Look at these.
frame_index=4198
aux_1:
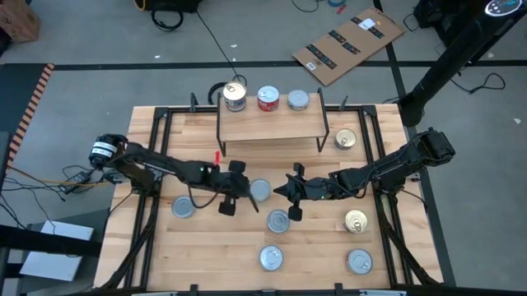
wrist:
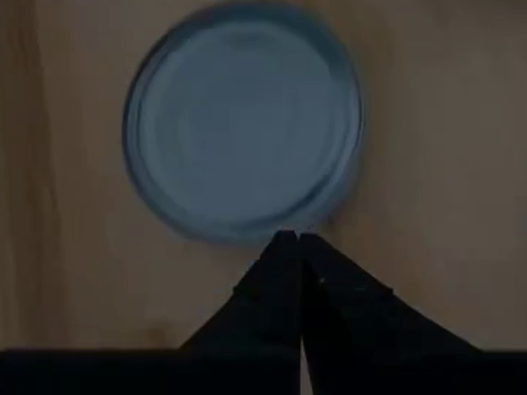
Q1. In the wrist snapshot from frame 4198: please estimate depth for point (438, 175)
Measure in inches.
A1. 6.8 inches

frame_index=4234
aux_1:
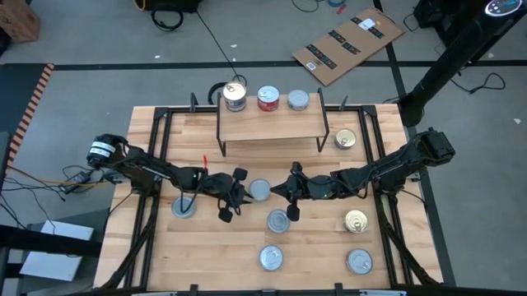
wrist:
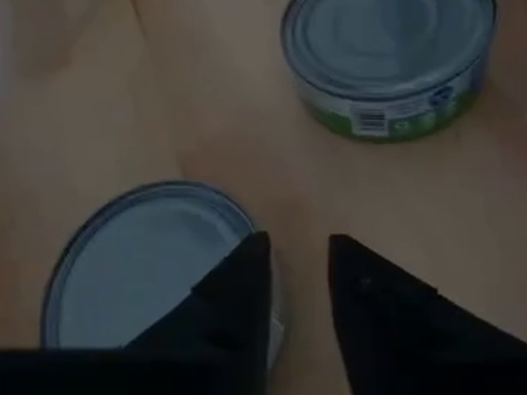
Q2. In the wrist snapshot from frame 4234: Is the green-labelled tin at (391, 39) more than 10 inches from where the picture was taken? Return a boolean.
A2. false

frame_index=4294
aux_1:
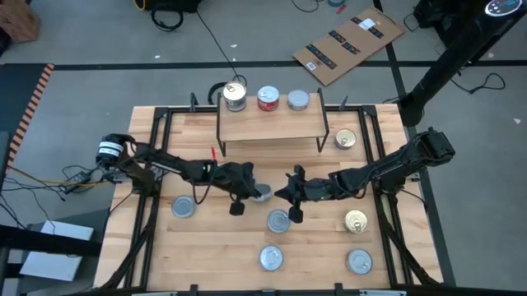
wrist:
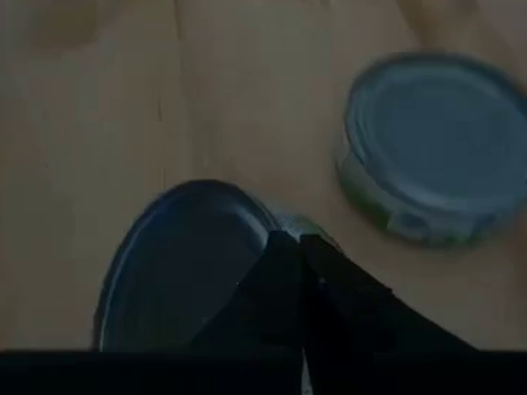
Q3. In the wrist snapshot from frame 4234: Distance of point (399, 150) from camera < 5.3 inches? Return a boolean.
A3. false

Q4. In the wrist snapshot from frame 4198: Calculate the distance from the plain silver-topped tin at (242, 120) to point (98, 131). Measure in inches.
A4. 3.4 inches

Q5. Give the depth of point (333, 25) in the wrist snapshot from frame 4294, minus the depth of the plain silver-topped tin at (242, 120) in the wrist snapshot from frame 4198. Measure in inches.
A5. 4.6 inches

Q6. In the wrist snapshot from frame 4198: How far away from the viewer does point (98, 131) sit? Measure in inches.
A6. 8.2 inches

